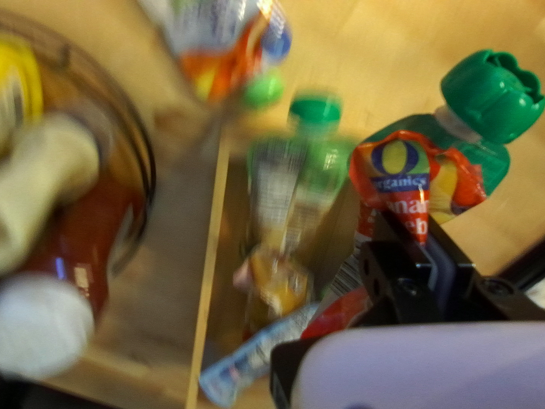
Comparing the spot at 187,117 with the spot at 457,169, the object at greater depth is the spot at 187,117.
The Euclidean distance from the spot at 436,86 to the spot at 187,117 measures 8 in.
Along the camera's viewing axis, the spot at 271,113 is 13 in out.
